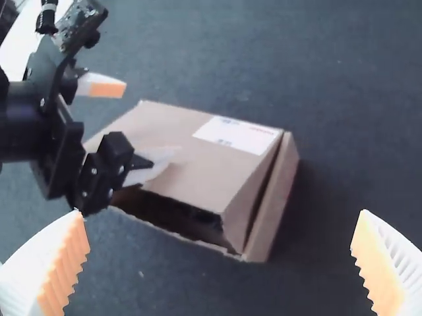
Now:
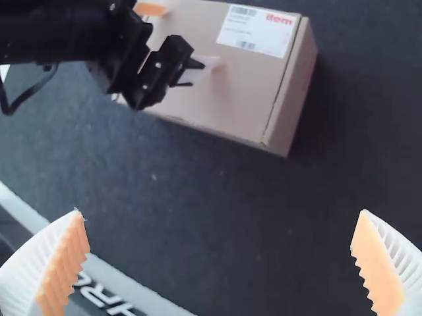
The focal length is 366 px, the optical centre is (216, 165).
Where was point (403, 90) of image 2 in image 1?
[384, 189]
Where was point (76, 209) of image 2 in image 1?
hidden
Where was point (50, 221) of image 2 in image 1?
hidden
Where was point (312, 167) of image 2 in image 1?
[291, 270]
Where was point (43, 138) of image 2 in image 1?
[32, 224]
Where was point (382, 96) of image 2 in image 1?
[362, 198]
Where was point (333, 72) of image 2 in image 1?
[315, 176]
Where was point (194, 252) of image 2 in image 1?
out of view
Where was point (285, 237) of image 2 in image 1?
out of view
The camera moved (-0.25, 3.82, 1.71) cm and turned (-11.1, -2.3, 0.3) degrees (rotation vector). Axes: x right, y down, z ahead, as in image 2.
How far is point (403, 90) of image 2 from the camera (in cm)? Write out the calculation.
Same point in image 1: (384, 189)
Lens distortion: too large to triangulate
Depth by eye: about 33.9 cm
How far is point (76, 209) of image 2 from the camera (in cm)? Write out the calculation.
Same point in image 1: hidden, so can't triangulate
Depth by eye: about 47.6 cm
